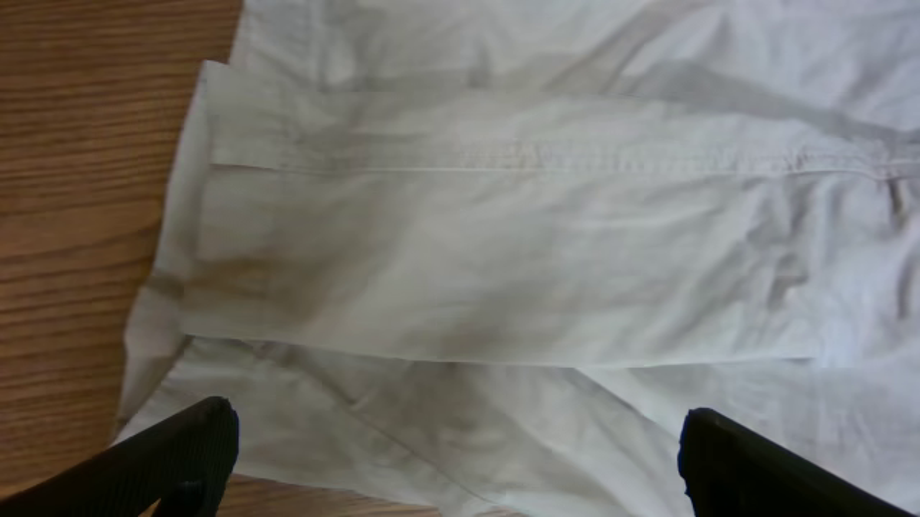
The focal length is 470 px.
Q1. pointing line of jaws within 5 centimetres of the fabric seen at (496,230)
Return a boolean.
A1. true

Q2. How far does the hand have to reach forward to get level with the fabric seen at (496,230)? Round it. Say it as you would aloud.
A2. fourteen centimetres

